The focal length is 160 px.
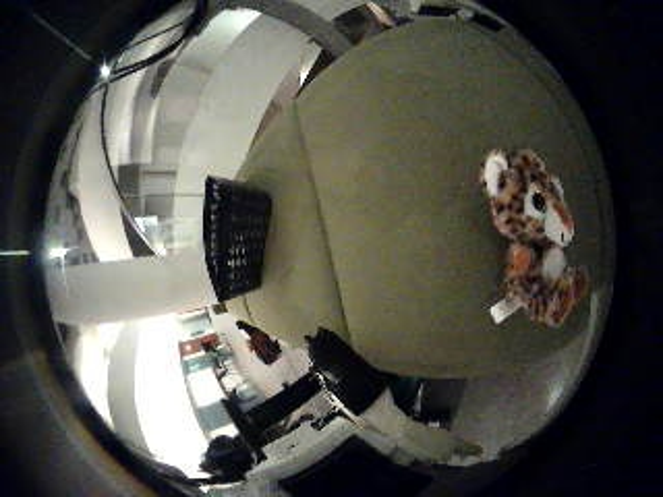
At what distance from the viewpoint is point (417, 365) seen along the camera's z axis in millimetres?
202

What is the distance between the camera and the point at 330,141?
277 millimetres

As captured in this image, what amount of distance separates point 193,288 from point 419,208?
1.567 metres

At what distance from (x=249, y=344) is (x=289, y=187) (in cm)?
161.0

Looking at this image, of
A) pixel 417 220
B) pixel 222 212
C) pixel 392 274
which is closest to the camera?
pixel 417 220

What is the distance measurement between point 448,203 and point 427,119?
0.428 ft

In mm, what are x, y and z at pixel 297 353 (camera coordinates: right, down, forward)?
(-302, 1016, 1270)

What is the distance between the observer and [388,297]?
0.760 ft

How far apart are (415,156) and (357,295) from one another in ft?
0.794

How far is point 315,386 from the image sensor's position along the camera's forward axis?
32.6cm

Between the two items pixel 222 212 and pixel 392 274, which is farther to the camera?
pixel 222 212

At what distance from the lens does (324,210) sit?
0.300 m

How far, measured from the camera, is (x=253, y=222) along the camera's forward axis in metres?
0.377

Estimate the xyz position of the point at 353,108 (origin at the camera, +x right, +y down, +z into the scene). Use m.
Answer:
(0.045, -0.260, 0.234)

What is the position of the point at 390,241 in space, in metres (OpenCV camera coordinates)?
(0.090, -0.006, 0.222)

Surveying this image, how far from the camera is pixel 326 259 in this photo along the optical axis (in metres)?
0.310

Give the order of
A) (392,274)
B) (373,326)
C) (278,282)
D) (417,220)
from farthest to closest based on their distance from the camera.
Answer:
(278,282) > (373,326) > (392,274) > (417,220)

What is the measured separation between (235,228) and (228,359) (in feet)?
22.068

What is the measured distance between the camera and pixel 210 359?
148.58 inches

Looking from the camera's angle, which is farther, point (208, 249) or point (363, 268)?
point (208, 249)

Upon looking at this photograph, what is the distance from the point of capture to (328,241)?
302mm

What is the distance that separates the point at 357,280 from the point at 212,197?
586mm

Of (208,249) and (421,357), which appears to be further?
(208,249)
